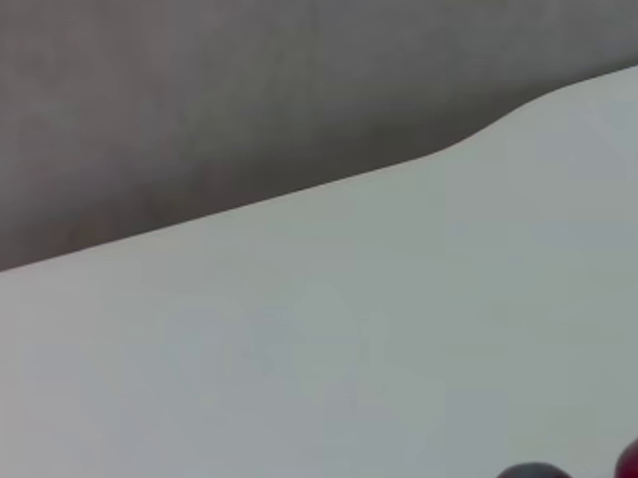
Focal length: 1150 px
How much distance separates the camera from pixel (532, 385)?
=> 0.323 m
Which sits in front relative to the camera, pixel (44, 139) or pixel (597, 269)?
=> pixel (597, 269)
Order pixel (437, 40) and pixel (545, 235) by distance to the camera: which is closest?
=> pixel (545, 235)
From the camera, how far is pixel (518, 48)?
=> 0.468 m
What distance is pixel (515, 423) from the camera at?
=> 0.313 m
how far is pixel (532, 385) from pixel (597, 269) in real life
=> 0.054 m
